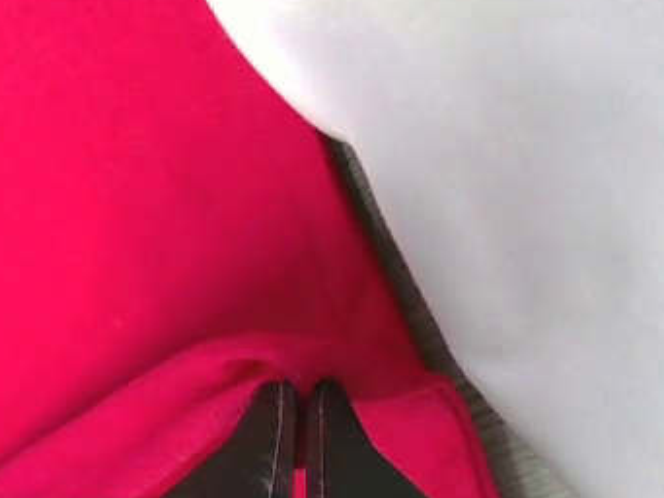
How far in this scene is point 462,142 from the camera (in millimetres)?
107

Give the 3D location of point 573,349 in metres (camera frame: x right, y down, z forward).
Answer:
(0.034, 0.014, 0.106)

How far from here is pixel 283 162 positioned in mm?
201

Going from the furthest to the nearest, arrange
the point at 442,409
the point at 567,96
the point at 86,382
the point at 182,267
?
the point at 86,382 > the point at 182,267 > the point at 442,409 > the point at 567,96

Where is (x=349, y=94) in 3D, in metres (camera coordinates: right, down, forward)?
(0.002, -0.022, 0.112)

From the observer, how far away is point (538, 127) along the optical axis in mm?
102

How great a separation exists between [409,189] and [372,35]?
22 millimetres

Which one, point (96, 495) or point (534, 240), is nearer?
point (534, 240)

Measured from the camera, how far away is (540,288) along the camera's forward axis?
0.349 feet

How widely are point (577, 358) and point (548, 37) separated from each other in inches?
1.70

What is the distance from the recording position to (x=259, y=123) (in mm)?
201

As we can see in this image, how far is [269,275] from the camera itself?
0.207 meters

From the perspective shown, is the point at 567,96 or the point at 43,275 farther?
the point at 43,275

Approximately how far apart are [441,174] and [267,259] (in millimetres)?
104

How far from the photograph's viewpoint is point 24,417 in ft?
0.829

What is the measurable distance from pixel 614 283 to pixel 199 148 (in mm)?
133

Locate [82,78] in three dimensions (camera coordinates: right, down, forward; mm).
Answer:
(-70, -47, 215)

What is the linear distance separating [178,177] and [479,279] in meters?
0.123

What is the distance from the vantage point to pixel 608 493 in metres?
0.108

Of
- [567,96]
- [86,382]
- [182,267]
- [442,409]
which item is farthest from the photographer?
[86,382]

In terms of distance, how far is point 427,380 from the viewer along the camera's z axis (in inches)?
7.26

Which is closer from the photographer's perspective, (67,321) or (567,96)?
(567,96)

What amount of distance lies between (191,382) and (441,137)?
0.126 m
